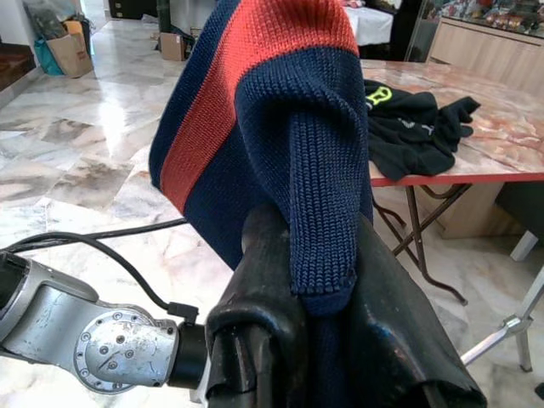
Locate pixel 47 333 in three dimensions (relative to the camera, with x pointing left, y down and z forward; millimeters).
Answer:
(171, 101, 258)

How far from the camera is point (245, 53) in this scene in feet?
0.244

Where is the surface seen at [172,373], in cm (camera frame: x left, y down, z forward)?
(8.1, 14.0, 27.5)

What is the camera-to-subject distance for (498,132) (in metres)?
0.754

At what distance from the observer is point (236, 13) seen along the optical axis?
79 mm

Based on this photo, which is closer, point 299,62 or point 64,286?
point 299,62

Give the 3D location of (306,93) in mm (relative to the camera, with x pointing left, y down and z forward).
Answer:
(-6, -20, 63)

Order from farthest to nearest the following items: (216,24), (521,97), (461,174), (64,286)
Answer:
(521,97)
(461,174)
(64,286)
(216,24)

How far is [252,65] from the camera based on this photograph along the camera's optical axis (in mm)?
71

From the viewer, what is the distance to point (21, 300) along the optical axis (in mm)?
247

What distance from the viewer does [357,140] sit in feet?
0.222

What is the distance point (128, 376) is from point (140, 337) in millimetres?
30

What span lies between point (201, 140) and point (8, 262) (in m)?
0.229

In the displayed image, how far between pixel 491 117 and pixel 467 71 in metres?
0.522

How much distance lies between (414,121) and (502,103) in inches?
16.74

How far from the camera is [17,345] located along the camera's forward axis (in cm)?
25.3

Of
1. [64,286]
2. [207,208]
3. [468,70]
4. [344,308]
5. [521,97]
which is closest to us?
[344,308]

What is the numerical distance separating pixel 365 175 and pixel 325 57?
28 mm

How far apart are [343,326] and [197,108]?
0.084 metres

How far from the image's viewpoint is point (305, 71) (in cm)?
6.6

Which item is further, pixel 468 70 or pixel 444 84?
pixel 468 70

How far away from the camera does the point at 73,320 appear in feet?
0.871

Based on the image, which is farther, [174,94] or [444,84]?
[444,84]
